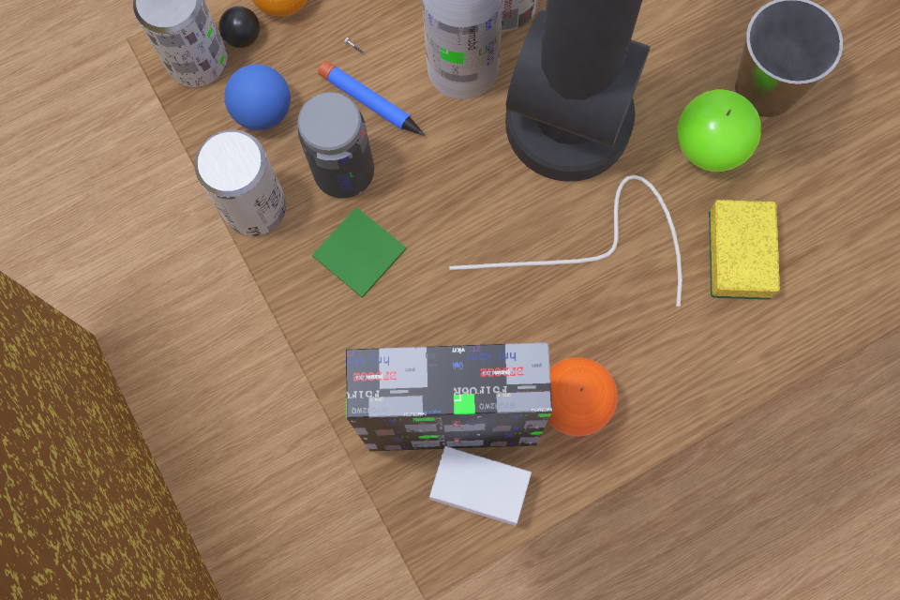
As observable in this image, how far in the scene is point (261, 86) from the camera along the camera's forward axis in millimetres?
1066

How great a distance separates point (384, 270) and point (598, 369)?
0.24 m

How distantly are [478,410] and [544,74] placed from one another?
0.33 meters

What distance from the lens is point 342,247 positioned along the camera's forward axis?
1.08m

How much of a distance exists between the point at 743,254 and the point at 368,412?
427mm

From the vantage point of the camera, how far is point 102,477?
56.69 inches

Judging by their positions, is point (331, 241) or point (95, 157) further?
point (95, 157)

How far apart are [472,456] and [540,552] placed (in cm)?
81.4

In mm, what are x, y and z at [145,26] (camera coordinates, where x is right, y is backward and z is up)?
(-290, -1026, 260)

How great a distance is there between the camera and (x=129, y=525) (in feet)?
4.74

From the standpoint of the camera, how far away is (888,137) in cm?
111.1

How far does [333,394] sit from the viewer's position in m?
1.05

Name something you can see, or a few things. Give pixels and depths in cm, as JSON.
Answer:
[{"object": "ball", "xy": [257, 97], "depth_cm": 106.5}]

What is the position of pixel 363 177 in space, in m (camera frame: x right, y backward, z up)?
(-0.086, -1.070, 0.122)

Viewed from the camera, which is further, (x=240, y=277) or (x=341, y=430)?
(x=240, y=277)

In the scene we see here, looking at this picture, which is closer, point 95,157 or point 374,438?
point 374,438

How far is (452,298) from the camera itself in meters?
1.07

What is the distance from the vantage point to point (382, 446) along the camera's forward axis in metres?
1.00
